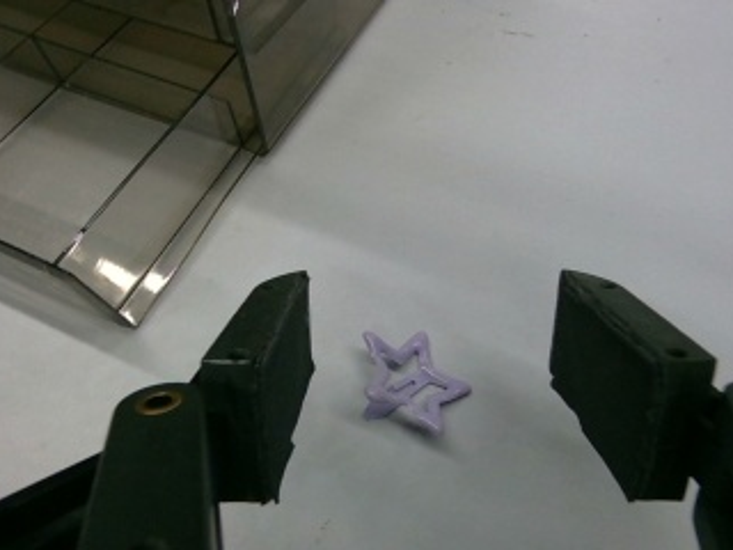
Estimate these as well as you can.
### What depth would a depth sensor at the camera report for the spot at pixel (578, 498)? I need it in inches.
About 4.2 inches.

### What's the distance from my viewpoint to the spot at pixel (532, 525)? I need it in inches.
About 4.1 inches.

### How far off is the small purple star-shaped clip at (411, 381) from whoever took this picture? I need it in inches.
About 4.8 inches.

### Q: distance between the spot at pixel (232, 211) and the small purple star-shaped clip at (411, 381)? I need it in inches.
About 2.9 inches.

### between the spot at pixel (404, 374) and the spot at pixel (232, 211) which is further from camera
The spot at pixel (232, 211).

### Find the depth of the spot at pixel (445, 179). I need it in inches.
About 6.1 inches.

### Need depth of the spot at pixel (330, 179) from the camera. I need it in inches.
About 6.1 inches.

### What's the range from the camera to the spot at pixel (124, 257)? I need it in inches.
About 5.6 inches.

